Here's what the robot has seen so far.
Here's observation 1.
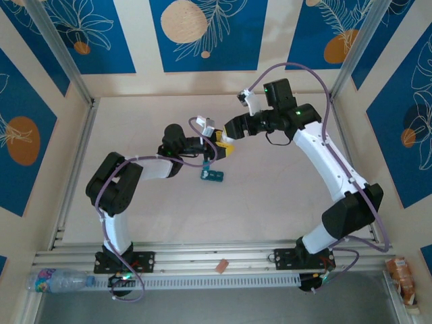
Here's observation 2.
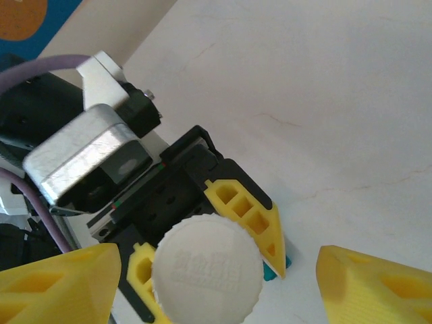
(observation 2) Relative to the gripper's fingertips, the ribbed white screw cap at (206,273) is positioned 4 mm left, 1 mm down and 7 mm back.
